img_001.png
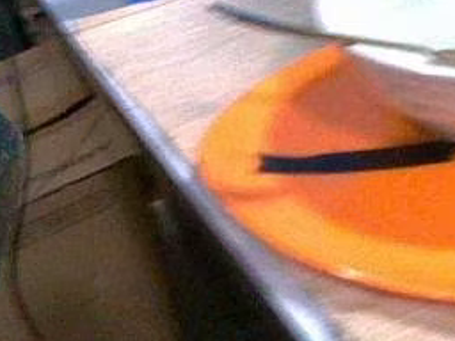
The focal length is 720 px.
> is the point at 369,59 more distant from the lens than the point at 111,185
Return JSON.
{"answer": false}
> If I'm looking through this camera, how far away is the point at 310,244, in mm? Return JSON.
{"answer_mm": 294}
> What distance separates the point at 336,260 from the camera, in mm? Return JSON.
{"answer_mm": 284}
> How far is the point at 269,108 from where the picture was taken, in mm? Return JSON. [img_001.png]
{"answer_mm": 378}
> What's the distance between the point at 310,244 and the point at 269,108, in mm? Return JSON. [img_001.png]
{"answer_mm": 104}
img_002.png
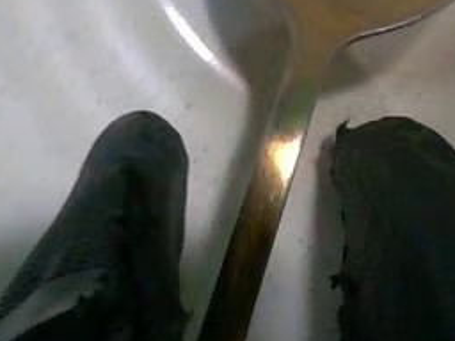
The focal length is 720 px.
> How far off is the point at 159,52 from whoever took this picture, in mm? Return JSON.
{"answer_mm": 120}
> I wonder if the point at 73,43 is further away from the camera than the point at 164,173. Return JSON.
{"answer": true}
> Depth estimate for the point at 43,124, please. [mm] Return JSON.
{"answer_mm": 108}
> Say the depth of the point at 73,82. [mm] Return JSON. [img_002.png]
{"answer_mm": 113}
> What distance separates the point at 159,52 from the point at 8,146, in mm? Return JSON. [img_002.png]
{"answer_mm": 31}
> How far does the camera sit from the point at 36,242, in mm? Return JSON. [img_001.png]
{"answer_mm": 683}
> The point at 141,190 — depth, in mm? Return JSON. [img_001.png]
{"answer_mm": 708}
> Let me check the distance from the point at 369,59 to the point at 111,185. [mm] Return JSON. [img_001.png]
{"answer_mm": 436}
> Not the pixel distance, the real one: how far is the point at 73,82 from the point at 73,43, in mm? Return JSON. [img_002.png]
{"answer_mm": 7}
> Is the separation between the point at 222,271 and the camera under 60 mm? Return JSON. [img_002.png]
{"answer": false}
